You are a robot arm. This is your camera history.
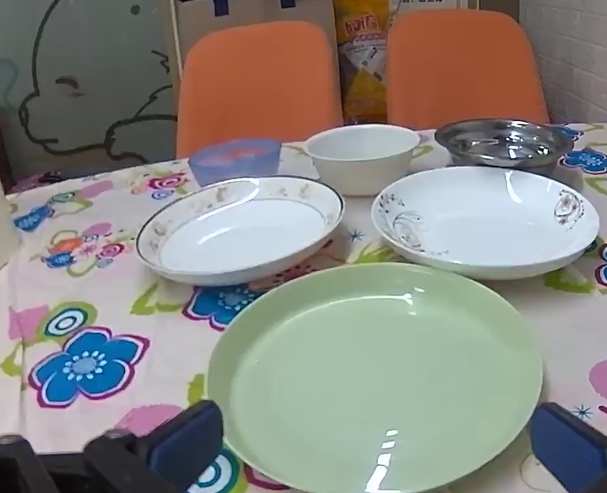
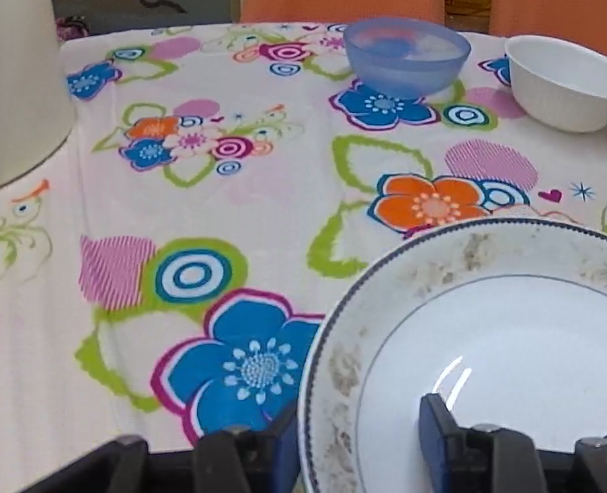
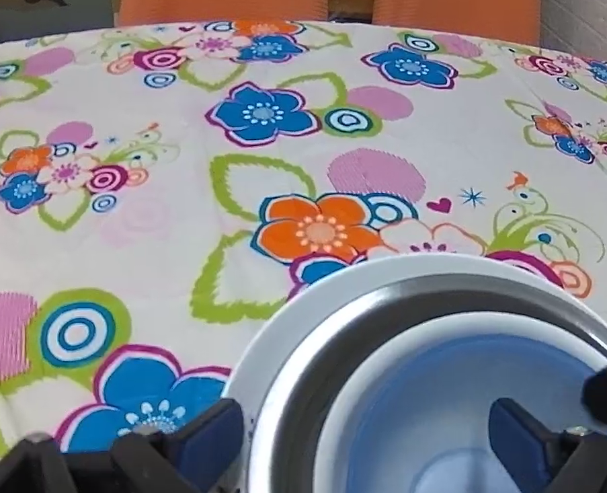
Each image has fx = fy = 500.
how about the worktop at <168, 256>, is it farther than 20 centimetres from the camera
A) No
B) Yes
B) Yes
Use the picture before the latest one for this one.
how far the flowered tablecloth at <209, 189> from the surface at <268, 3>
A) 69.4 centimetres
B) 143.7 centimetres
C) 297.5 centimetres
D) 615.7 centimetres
A) 69.4 centimetres
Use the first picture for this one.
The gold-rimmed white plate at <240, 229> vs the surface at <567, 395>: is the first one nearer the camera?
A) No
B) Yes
A) No
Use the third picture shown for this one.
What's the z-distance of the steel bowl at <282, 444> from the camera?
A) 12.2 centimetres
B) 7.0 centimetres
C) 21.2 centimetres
A) 12.2 centimetres
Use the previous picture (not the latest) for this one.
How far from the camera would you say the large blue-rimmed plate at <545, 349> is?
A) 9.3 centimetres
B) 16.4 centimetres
B) 16.4 centimetres
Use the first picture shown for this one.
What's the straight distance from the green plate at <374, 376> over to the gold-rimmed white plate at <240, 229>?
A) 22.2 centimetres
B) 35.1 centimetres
A) 22.2 centimetres
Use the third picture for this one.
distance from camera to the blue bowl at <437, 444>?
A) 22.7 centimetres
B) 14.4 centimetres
B) 14.4 centimetres
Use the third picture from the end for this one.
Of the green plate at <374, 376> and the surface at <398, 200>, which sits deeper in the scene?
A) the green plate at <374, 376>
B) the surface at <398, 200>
B) the surface at <398, 200>
